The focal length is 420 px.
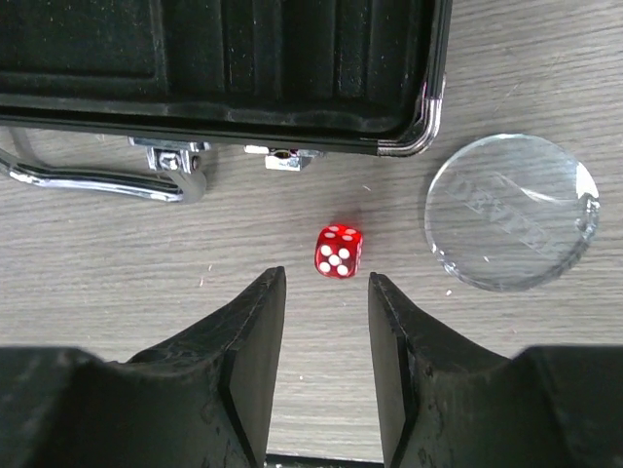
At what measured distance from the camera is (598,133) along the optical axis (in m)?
0.146

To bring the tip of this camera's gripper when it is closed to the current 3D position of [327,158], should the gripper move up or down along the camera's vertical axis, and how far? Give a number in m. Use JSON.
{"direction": "up", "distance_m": 0.049}

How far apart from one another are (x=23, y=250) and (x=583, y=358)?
28.4 cm

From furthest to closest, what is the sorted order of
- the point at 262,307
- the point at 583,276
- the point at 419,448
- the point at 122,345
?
the point at 122,345 → the point at 583,276 → the point at 262,307 → the point at 419,448

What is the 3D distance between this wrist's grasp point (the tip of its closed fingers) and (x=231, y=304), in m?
0.046

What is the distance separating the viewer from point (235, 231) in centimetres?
20.4

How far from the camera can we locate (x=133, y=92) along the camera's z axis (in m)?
0.161

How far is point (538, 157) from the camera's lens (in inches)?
5.97

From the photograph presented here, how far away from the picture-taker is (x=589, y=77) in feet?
0.463

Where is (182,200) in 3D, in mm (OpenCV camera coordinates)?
(-58, -15, 194)

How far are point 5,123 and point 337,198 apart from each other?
0.137m

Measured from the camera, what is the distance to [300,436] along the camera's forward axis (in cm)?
24.2

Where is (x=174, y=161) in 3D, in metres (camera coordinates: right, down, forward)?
(-0.052, -0.028, 0.162)

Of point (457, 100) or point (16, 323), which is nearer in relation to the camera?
point (457, 100)

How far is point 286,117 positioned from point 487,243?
95mm

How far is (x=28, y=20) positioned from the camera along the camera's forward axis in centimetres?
18.5

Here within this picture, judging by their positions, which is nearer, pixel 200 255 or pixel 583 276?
pixel 583 276

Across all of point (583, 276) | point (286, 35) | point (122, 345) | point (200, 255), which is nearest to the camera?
point (286, 35)

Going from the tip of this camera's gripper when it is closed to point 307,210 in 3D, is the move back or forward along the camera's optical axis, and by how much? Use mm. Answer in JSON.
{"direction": "forward", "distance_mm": 40}

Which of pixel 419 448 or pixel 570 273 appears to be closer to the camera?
pixel 419 448

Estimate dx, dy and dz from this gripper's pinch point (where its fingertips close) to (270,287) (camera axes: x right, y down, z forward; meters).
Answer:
(-0.016, -0.002, -0.025)

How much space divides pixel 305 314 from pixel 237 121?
4.23 inches

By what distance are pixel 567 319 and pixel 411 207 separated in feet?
0.272

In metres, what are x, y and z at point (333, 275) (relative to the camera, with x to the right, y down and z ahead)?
(0.009, 0.018, 0.179)

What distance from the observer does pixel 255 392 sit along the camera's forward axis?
9.4 centimetres

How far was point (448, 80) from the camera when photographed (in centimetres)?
15.4

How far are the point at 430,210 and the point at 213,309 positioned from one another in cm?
12.5
